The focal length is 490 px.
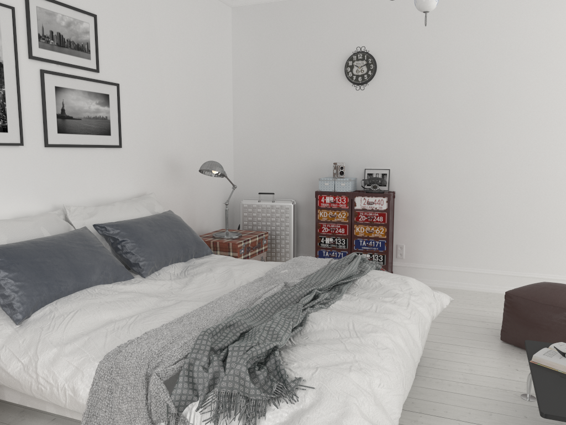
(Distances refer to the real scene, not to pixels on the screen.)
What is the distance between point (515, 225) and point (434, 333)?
1601 millimetres

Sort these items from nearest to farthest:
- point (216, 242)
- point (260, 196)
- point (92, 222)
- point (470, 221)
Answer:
point (92, 222) < point (216, 242) < point (470, 221) < point (260, 196)

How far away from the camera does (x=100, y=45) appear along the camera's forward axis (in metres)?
3.57

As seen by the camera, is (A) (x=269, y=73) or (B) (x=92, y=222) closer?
(B) (x=92, y=222)

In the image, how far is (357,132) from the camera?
499cm

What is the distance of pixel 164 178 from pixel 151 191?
0.22m

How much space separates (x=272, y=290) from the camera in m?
2.65

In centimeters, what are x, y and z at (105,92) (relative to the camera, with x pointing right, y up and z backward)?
(-131, 89, -363)

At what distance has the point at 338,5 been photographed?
4.91 meters

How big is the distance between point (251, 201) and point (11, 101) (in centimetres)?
266

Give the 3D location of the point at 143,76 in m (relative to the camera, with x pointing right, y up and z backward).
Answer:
(-1.14, 1.12, -4.04)

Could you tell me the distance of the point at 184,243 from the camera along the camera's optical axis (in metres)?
3.49

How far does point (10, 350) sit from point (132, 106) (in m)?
2.31

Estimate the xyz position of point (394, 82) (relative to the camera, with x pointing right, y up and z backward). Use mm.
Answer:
(1090, 1274, -4797)

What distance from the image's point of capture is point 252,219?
5192 mm

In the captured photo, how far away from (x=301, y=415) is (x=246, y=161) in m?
4.08

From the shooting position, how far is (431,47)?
4635mm

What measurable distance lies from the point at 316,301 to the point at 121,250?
1.37 metres

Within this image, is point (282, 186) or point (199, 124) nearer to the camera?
point (199, 124)

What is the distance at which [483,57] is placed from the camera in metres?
4.48

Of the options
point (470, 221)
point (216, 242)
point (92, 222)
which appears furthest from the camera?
point (470, 221)

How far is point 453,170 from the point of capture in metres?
4.69

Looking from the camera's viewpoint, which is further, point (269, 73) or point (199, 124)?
point (269, 73)
